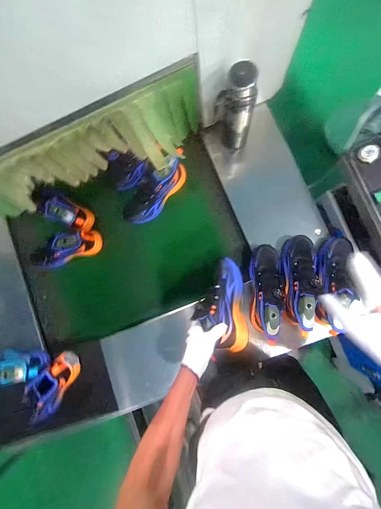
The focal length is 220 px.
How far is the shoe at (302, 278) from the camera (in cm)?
59.7
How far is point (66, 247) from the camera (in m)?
0.678
